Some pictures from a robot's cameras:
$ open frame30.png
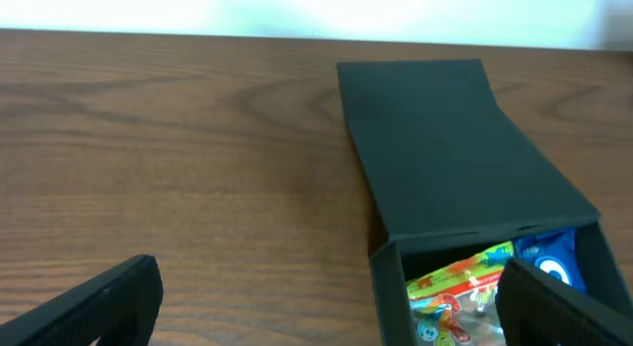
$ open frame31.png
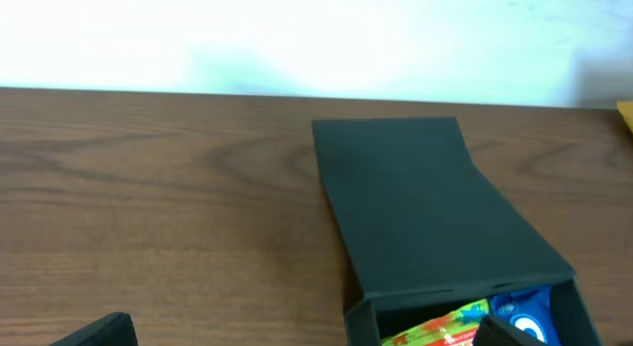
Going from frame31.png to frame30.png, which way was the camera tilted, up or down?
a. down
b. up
a
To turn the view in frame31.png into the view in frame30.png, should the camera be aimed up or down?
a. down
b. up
a
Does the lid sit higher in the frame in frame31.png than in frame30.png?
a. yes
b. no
b
